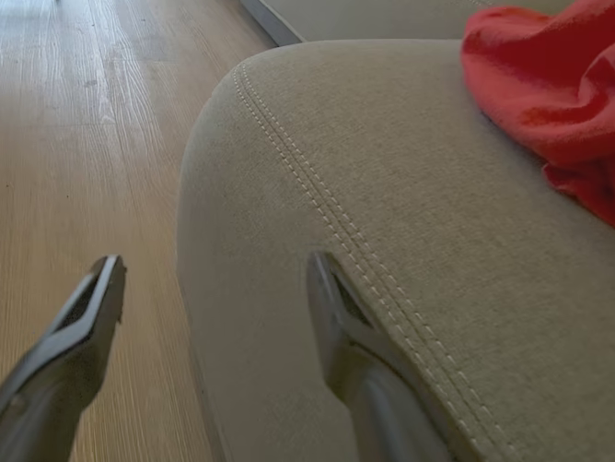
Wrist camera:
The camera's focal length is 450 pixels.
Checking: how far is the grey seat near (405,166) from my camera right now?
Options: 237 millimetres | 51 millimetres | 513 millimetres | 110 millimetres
237 millimetres
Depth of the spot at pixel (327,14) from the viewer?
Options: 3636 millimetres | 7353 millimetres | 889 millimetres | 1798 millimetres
889 millimetres
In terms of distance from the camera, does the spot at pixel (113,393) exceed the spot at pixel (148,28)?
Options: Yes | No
No
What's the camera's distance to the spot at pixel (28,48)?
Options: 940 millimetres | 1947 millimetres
940 millimetres
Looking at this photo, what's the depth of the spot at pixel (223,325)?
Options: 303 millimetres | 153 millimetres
303 millimetres
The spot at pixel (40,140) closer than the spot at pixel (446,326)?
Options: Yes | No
No
